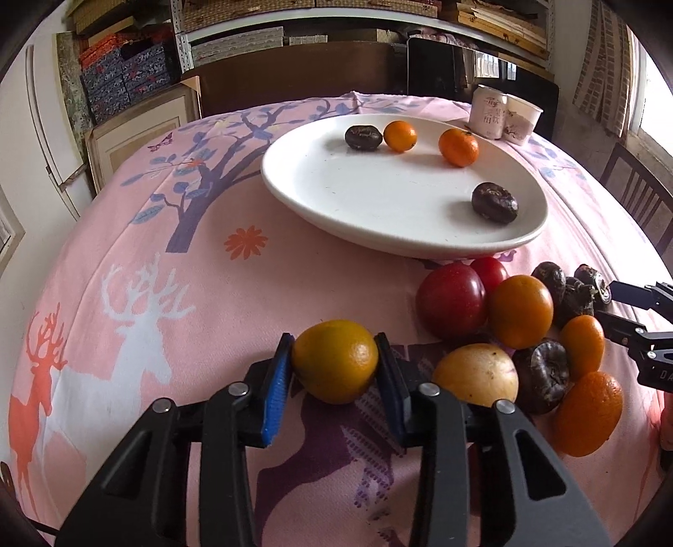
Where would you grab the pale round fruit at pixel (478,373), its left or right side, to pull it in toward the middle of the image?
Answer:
left
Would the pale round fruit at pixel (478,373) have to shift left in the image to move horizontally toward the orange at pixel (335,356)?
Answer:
yes
